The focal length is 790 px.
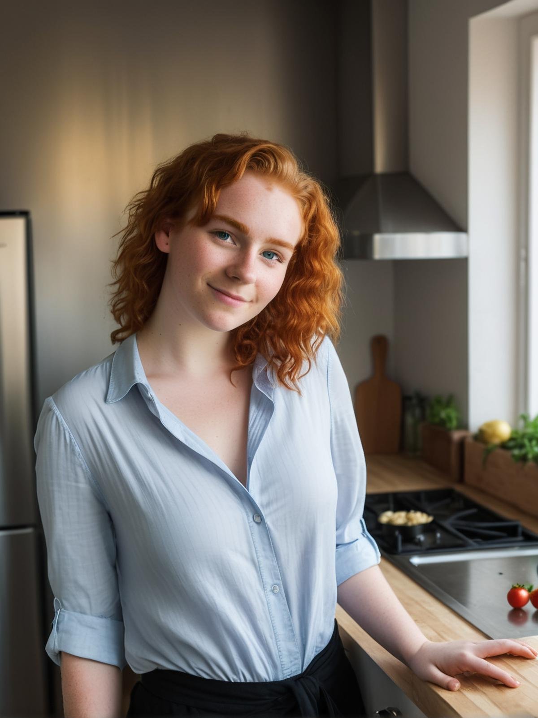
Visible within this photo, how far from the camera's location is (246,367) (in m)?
1.23

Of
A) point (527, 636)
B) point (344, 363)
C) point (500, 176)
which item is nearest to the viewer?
point (527, 636)

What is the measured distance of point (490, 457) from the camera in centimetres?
220

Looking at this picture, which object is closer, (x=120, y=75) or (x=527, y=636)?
(x=527, y=636)

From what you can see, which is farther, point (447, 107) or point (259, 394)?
point (447, 107)

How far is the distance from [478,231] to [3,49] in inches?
63.2

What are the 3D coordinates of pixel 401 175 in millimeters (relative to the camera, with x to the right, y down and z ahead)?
(430, -595, 2555)

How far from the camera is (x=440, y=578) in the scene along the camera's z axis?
5.40 ft

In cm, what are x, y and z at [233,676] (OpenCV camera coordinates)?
(-5, 44, 109)

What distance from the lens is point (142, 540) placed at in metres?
1.05

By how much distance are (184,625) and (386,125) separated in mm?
1951

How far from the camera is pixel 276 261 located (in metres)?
1.08

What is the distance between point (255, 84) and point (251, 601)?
6.97 ft

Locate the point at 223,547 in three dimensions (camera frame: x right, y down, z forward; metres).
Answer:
(-0.06, 0.25, 1.06)

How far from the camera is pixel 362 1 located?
255 cm

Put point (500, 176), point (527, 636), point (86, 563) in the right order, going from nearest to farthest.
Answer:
point (86, 563) < point (527, 636) < point (500, 176)

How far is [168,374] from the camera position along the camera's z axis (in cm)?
114

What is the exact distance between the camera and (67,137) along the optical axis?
2627 millimetres

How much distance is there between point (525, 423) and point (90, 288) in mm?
1480

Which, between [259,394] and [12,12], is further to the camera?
[12,12]

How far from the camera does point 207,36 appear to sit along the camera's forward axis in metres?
2.70

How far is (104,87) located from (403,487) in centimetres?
162

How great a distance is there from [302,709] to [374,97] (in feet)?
6.60
